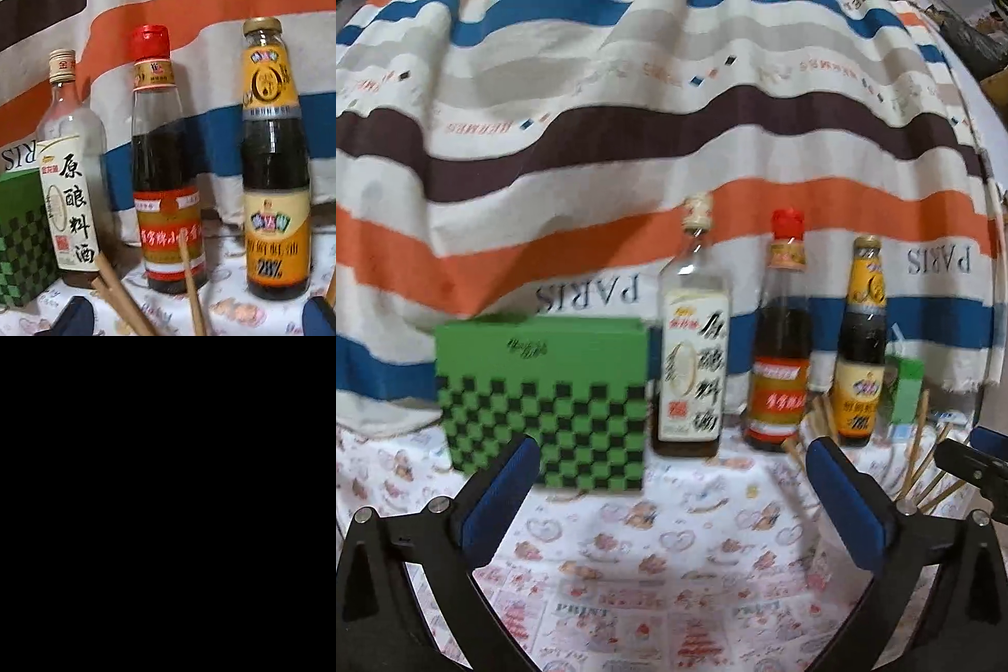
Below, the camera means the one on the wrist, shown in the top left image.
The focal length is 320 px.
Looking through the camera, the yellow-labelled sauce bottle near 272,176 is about 24.1 cm away.
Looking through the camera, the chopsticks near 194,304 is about 24.3 cm away.
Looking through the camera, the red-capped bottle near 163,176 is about 27.5 cm away.
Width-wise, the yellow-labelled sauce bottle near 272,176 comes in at 5.6 cm.
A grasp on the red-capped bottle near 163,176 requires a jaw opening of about 5.4 cm.
